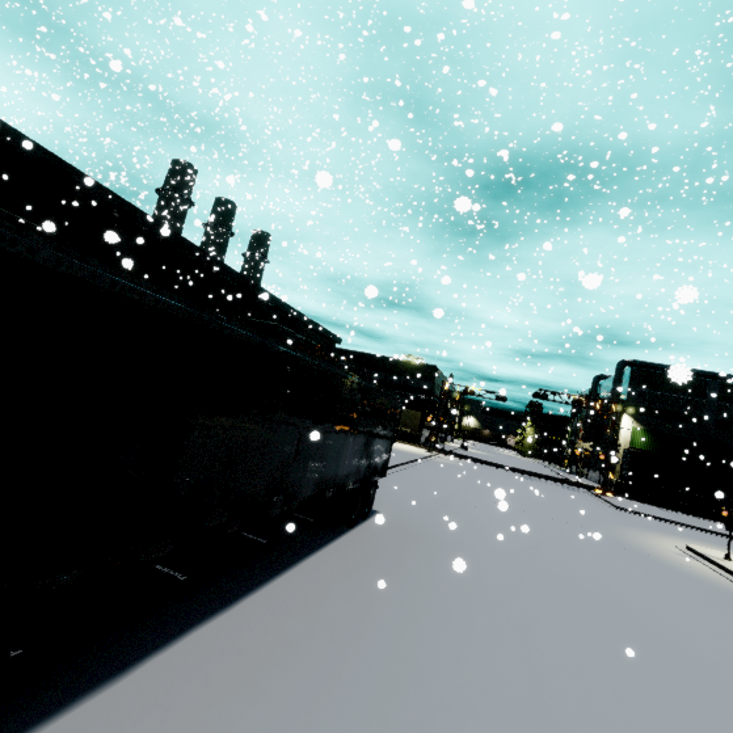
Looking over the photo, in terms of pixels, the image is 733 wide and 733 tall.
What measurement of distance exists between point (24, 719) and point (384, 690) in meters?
3.67

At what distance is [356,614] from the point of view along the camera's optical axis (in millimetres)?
7073

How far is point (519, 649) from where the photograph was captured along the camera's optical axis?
7139 mm

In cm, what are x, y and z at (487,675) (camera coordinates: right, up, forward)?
(172, -442, 613)

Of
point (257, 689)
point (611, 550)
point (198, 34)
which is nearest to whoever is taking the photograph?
point (257, 689)

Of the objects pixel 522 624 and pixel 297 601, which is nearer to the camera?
pixel 297 601

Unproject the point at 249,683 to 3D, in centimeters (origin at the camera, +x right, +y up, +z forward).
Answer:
(-132, -362, 492)

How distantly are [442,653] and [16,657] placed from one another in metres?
5.33

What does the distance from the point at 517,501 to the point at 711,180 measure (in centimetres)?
1855

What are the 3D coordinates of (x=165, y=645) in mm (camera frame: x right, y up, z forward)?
(-2429, -3395, 5241)

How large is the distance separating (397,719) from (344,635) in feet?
5.40

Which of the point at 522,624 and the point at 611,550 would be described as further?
the point at 611,550

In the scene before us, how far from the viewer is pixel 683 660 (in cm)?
816

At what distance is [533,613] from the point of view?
347 inches

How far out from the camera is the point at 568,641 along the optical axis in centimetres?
783

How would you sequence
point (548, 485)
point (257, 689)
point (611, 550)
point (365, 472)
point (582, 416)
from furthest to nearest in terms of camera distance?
point (582, 416) > point (548, 485) > point (611, 550) > point (365, 472) > point (257, 689)

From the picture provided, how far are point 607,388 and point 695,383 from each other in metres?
13.0

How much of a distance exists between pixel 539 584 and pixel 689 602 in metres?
5.15

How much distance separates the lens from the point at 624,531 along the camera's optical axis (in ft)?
73.8

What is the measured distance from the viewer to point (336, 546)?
10.2m

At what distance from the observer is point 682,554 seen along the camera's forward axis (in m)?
19.7

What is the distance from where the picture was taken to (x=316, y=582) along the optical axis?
7.92 metres

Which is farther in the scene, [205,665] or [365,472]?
[365,472]
